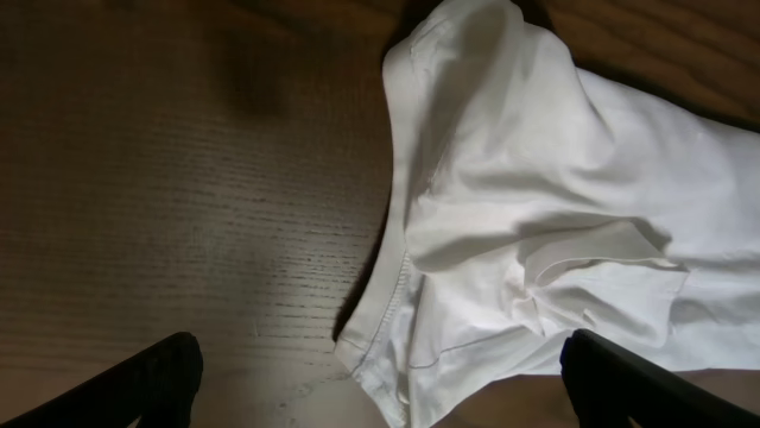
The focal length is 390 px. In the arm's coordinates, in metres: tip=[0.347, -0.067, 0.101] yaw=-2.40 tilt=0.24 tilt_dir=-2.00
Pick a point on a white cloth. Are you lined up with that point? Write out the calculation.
White cloth: pixel (574, 215)
Where the gripper would land: (332, 203)
Error right in the image ~ 0.131 m
Error up in the image ~ -0.009 m
Image right, in the arm's axes = (cos(yaw), sin(yaw)) = (cos(-2.40), sin(-2.40)) = (-0.737, -0.675)
Image up, in the arm's axes = (-sin(yaw), cos(yaw)) = (0.675, -0.737)
Move = error right * image right + error up * image up = 0.131 * (-0.737, -0.675) + (-0.009) * (0.675, -0.737) = (-0.103, -0.082) m
Target = tip + move = (0.347, -0.067) + (-0.103, -0.082) = (0.244, -0.149) m
Distance to move = sqrt((-0.103)**2 + (-0.082)**2) = 0.132 m
Lined up (within 0.02 m)? 0.132 >= 0.02, so no
